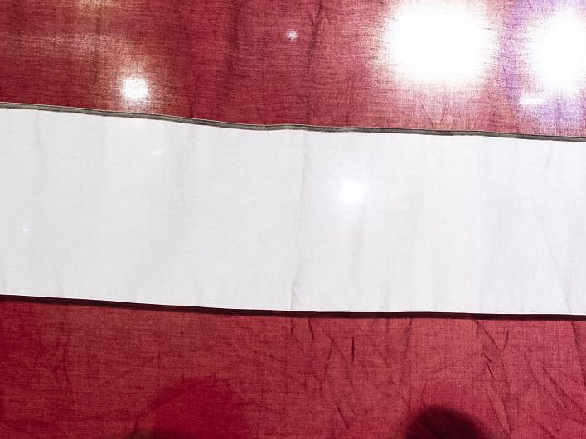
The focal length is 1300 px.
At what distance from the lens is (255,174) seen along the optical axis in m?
3.00

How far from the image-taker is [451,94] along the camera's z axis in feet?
10.0

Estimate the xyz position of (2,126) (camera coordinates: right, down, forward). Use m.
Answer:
(-0.64, -0.20, 3.01)

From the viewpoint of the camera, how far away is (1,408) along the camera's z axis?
2.90 meters

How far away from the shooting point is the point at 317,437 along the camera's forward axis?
2890 mm

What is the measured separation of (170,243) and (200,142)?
242 mm

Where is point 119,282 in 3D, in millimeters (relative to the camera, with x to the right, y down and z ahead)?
(-381, 142, 2949)

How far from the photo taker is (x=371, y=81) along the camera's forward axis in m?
3.05

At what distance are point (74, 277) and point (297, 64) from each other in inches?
27.8

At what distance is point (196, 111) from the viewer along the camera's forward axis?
9.95 feet

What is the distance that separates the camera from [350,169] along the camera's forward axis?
9.86 ft

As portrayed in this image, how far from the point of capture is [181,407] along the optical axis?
291 centimetres

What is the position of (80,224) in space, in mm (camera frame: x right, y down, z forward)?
(-467, 14, 2972)

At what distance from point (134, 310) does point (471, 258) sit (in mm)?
768

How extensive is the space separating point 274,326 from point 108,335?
364 mm

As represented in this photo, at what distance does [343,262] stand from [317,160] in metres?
0.25

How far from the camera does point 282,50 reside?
3078mm

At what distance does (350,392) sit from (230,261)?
1.32ft
